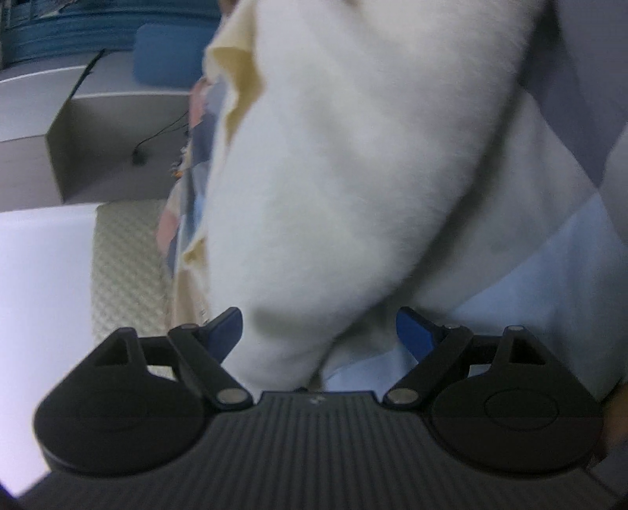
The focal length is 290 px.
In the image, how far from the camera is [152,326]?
3.389 ft

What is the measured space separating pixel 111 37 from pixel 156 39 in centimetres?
95.0

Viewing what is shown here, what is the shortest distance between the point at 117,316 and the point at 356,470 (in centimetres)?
131.7

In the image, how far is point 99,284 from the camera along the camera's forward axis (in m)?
1.033

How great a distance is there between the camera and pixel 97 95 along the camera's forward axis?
1.099m

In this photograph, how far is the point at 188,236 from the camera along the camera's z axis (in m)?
0.801

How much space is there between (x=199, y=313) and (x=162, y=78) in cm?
133.6

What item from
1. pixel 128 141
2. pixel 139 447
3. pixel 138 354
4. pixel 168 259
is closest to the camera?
pixel 139 447

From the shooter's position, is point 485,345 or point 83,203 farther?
point 83,203

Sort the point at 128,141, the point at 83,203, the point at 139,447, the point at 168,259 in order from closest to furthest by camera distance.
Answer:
1. the point at 139,447
2. the point at 168,259
3. the point at 83,203
4. the point at 128,141

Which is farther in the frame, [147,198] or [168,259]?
[147,198]

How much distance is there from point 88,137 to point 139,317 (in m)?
1.163

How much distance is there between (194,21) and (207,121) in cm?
97.8

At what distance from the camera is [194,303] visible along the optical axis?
73.1cm

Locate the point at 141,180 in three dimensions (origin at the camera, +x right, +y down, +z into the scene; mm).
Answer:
(-1051, -376, 1476)

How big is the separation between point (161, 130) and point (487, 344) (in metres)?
1.891

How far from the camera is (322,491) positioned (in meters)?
0.033

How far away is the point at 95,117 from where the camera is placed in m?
1.197

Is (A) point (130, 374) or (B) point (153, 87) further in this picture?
(B) point (153, 87)

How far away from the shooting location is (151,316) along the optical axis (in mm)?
1054

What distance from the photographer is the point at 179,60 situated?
1.192 m

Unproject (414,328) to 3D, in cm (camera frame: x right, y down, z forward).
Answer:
(3.7, 3.3, 10.6)

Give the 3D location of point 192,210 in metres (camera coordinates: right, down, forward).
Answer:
(-0.382, -0.100, 0.825)
